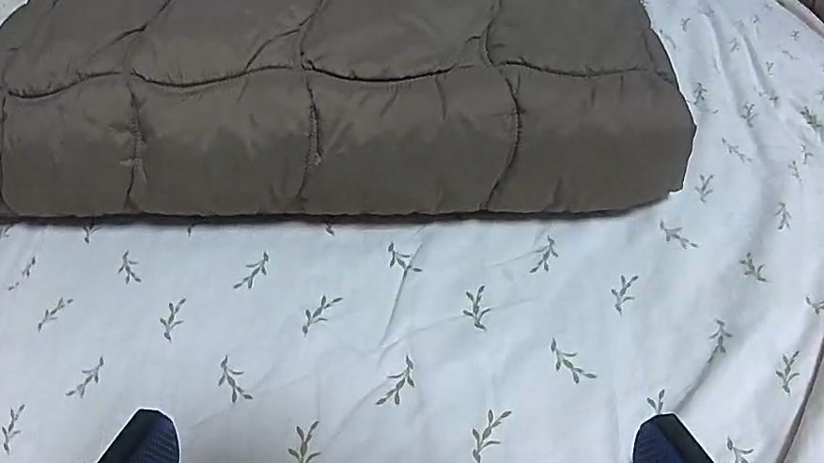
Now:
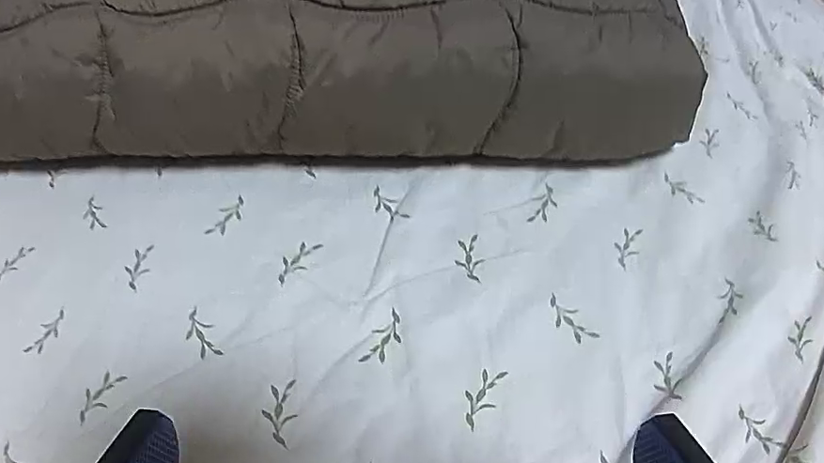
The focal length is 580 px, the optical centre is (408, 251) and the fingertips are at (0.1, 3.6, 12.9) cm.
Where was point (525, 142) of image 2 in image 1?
[527, 199]
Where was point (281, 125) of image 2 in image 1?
[301, 188]
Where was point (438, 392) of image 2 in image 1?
[447, 430]
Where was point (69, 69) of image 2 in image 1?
[104, 136]
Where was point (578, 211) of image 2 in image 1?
[577, 261]
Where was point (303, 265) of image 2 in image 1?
[324, 317]
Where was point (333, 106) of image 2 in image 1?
[348, 171]
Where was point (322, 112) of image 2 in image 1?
[339, 176]
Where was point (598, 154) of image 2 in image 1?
[596, 206]
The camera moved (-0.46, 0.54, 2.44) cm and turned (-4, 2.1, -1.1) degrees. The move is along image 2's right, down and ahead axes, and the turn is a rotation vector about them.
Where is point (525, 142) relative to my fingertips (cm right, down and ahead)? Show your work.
In image 1: (527, 199)
Lens distortion: small
Corrected for the turn = (527, 199) rotated by (4, -2.1, 1.1) degrees = (507, 160)
Disparity in x = 507 - 525 = -18 px
Pixels from centre = 507 - 408 = 99 px
Depth = (focal length * move right - pixels from centre * move ahead) / disparity = (580 * (-0.46) - 99 * 2.44) / (-18) = (-266.8 - 241.56) / (-18) = -508.36 / (-18) = 28.2 cm
Right of the camera ≈ 5.9 cm
Down from the camera ≈ -5.5 cm
Offset = (right, down, depth) - fingertips = (5.9, -5.5, 28.2) - (0.1, 3.6, 12.9) = (5.8, -9.1, 15.3) cm
Between the fingers? no
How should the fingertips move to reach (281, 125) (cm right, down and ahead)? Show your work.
In image 1: (301, 188)
Lens distortion: too large to triangulate
Depth ≈ 26.6 cm
Right of the camera ≈ -6.0 cm
Down from the camera ≈ -6.0 cm
Offset = (right, down, depth) - fingertips = (-6.0, -6.0, 26.6) - (0.1, 3.6, 12.9) = (-6.1, -9.6, 13.7) cm
Between the fingers? no
